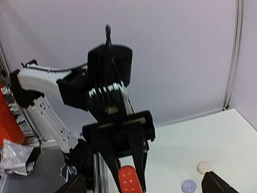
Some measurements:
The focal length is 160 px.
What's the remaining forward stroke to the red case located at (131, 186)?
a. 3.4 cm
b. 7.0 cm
a. 3.4 cm
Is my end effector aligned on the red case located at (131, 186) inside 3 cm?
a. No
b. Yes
a. No
